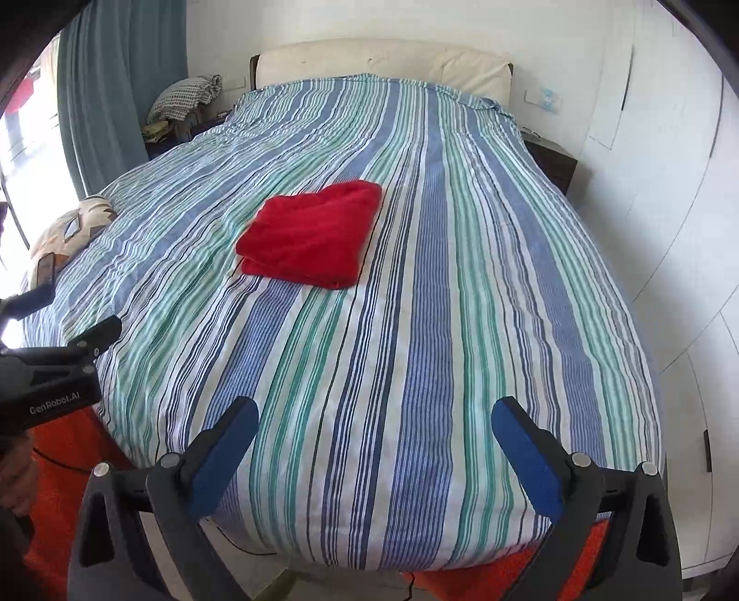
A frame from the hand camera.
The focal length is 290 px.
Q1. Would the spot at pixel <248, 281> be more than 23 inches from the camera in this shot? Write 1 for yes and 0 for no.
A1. 0

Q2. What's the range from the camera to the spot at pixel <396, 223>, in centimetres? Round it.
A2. 47 centimetres

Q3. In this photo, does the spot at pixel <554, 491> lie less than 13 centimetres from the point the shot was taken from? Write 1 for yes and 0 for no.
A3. 1

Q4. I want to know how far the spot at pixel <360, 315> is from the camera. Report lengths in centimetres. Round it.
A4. 35 centimetres

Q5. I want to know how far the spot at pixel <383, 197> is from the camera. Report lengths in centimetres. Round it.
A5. 53 centimetres

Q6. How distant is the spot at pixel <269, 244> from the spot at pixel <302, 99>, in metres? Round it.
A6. 1.37 metres

